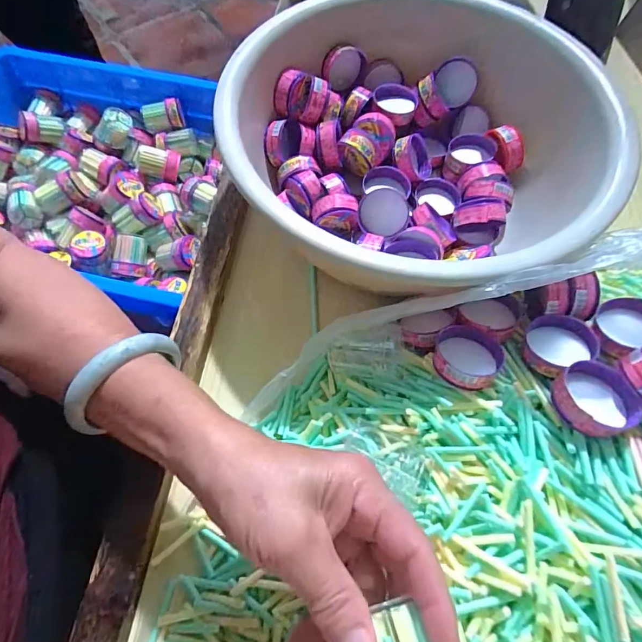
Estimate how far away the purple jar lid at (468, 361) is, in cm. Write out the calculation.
Endpoints: (432, 358), (504, 358)
Real size ≈ 4.9 cm
Size in the image = 504 − 432 = 72 px
Focal length ≈ 420 px
Distance = focal length × real size / size in the image = 420 × 4.9 / 72 = 28.6 cm
